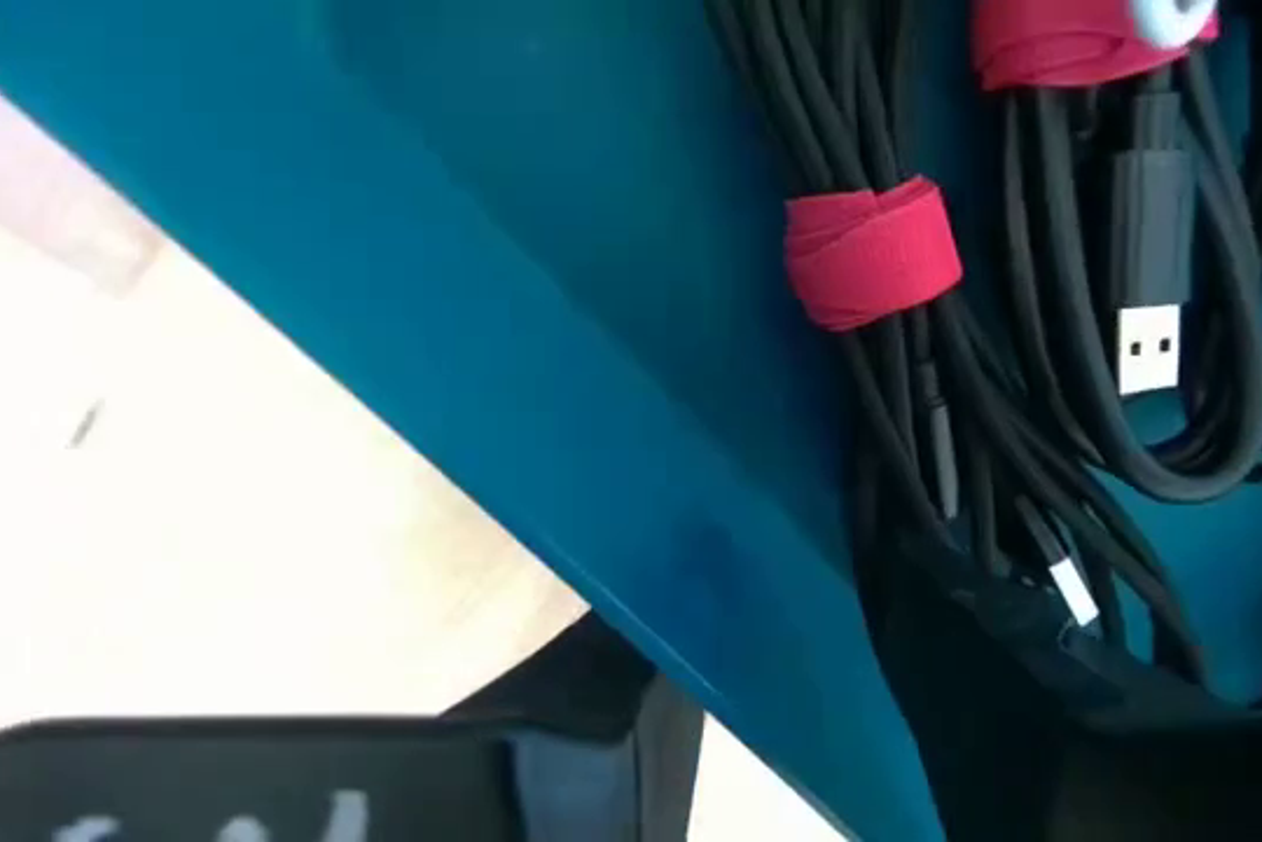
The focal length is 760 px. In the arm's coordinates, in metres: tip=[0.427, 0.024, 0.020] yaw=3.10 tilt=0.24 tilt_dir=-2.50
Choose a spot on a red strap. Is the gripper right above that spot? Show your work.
Red strap: pixel (872, 256)
Spot straight below the gripper: (785, 518)
Gap right in the picture ≈ 0.007 m
Gap up in the picture ≈ 0.042 m
Picture right, in the arm's axes = (cos(yaw), sin(yaw)) = (cos(3.10), sin(3.10)) = (-0.999, 0.042)
Picture up, in the arm's axes = (-sin(yaw), cos(yaw)) = (-0.042, -0.999)
Move = gap right × picture right + gap up × picture up = 0.007 × (-0.999, 0.042) + 0.042 × (-0.042, -0.999) = (-0.009, -0.042) m
Goal = tip + move = (0.427, 0.024) + (-0.009, -0.042) = (0.418, -0.018) m
Length of the move = √((-0.009)² + (-0.042)²) = 0.043 m
Lined up (within 0.02 m)? 0.043 ≥ 0.02, so no
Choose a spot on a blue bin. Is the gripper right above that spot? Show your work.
Blue bin: pixel (463, 174)
Spot straight below the gripper: (785, 518)
Gap right in the picture ≈ -0.047 m
Gap up in the picture ≈ 0.054 m
Picture right, in the arm's axes = (cos(yaw), sin(yaw)) = (cos(3.10), sin(3.10)) = (-0.999, 0.042)
Picture up, in the arm's axes = (-sin(yaw), cos(yaw)) = (-0.042, -0.999)
Move = gap right × picture right + gap up × picture up = -0.047 × (-0.999, 0.042) + 0.054 × (-0.042, -0.999) = (0.045, -0.056) m
Goal = tip + move = (0.427, 0.024) + (0.045, -0.056) = (0.472, -0.032) m
Length of the move = √(0.045² + (-0.056)²) = 0.072 m
Lined up (within 0.02 m)? 0.072 ≥ 0.02, so no
